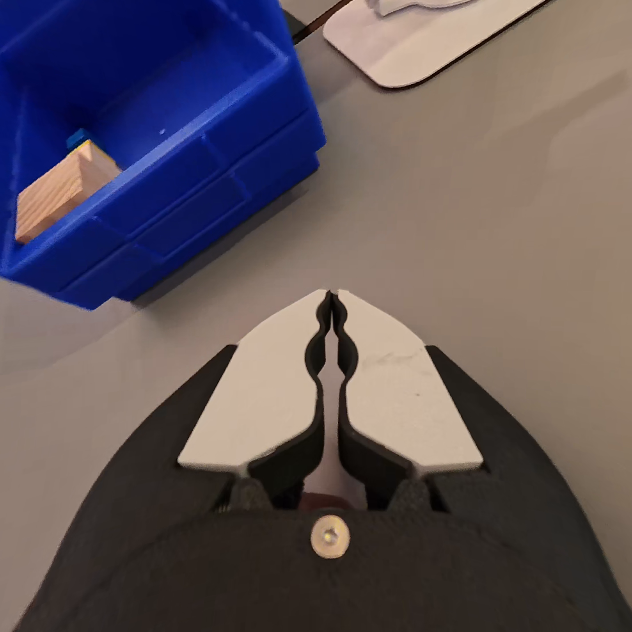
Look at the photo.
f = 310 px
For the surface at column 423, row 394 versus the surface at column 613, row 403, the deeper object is the surface at column 613, row 403.
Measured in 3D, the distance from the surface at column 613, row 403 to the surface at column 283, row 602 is 14.5 cm.
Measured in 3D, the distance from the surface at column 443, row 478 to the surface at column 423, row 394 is 2.2 cm.
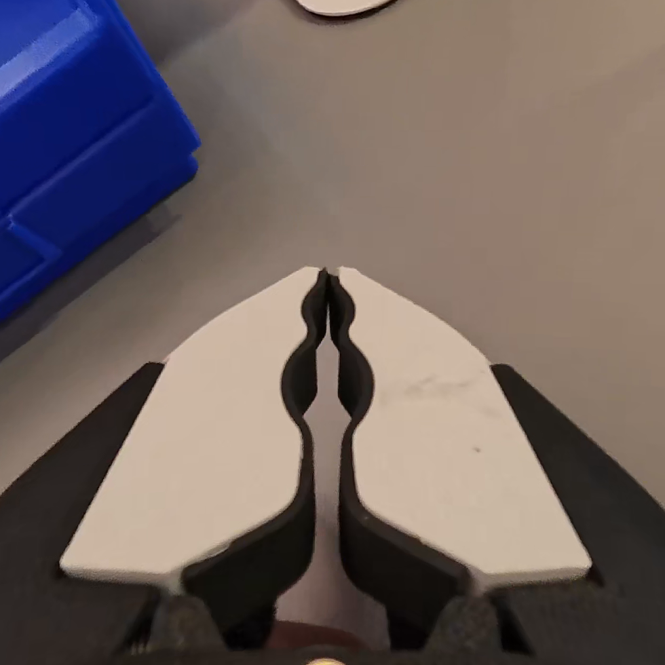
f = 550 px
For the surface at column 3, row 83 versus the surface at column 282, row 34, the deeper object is the surface at column 282, row 34.
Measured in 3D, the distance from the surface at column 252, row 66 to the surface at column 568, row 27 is 12.6 cm.
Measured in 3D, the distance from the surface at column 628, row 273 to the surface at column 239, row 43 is 18.8 cm.
